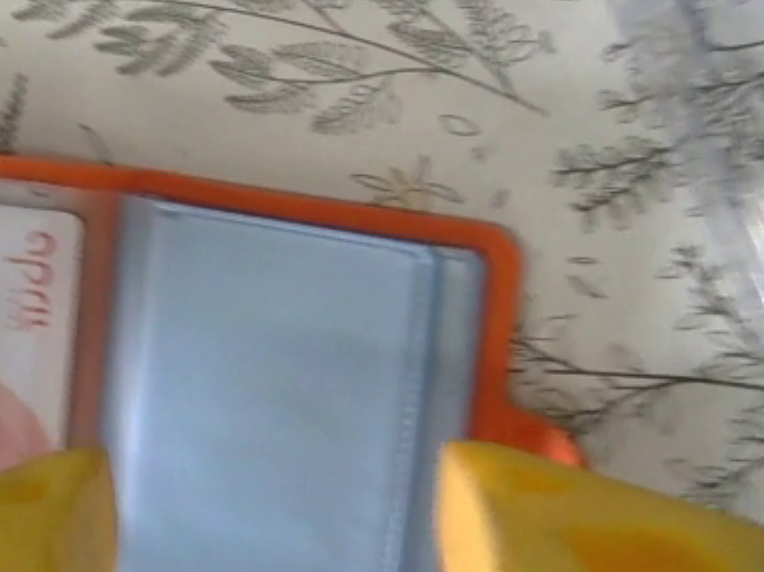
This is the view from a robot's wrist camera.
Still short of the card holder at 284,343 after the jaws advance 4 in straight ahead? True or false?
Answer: False.
